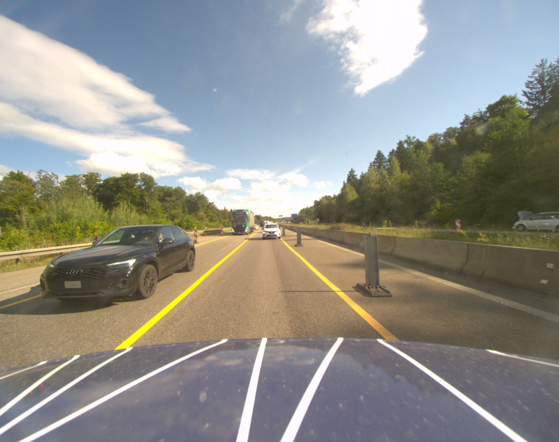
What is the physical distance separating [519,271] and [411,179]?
145 ft

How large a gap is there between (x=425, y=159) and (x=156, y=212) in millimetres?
78762

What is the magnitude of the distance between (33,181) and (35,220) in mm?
35548

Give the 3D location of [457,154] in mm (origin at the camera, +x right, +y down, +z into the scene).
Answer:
(49100, -18206, 66334)

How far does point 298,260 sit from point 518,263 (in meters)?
6.45

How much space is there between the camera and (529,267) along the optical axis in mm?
5065

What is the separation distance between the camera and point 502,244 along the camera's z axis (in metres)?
6.40

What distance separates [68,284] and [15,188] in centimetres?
6300

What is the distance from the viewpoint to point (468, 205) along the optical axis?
32689mm

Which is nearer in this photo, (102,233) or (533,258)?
(533,258)

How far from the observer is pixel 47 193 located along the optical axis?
46592 millimetres

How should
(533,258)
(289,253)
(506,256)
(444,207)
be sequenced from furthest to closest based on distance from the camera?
1. (444,207)
2. (289,253)
3. (506,256)
4. (533,258)

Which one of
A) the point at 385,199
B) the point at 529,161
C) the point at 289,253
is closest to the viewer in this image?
the point at 289,253

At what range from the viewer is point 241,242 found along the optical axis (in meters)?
20.1

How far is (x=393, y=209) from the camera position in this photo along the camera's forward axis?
146ft

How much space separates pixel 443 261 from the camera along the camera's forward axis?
7.30m

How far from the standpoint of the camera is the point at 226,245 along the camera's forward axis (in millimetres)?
17824

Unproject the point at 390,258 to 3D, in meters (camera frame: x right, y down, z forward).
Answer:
(4.72, 1.62, 10.00)

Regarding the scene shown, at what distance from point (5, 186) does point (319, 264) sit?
64902 mm

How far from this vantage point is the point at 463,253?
6.65 m

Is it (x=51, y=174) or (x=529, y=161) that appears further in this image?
(x=51, y=174)

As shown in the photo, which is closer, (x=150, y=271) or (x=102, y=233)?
(x=150, y=271)

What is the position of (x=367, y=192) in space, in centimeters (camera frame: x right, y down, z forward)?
(2352, -761, 6289)
